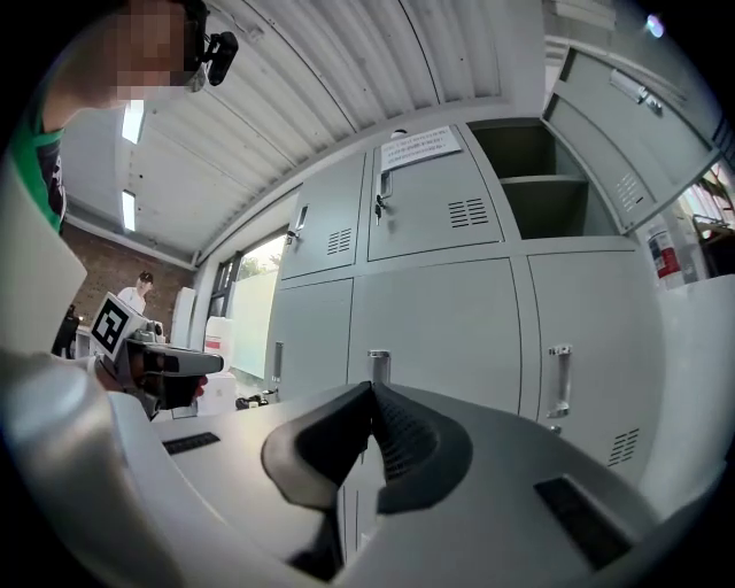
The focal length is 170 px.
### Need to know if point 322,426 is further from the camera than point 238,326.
No.

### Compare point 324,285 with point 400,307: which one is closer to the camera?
Point 400,307.

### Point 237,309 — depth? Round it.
~227 cm.

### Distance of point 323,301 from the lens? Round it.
~39 cm.

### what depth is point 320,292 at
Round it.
~40 cm.

